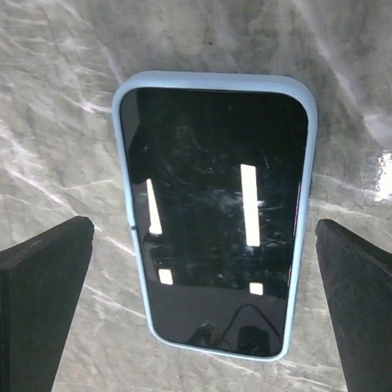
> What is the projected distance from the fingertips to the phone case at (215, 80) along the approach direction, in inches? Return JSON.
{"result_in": 1.2}
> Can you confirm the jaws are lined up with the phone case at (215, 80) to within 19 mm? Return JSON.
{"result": false}
